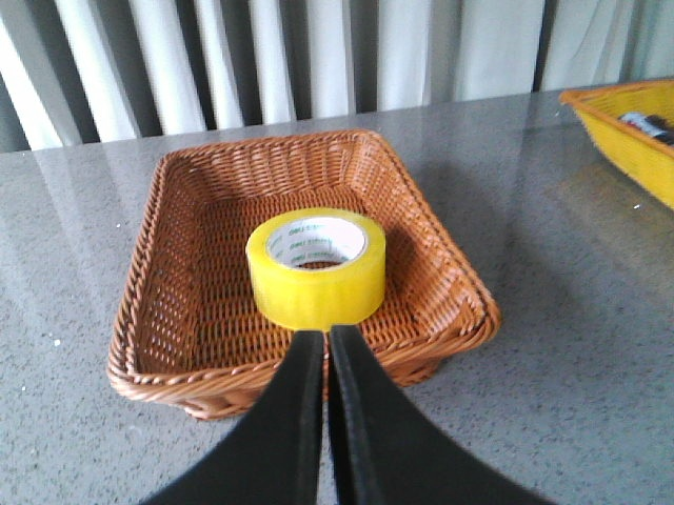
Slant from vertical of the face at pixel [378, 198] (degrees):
26
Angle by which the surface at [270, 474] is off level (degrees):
23
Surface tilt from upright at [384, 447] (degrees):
68
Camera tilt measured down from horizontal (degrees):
36
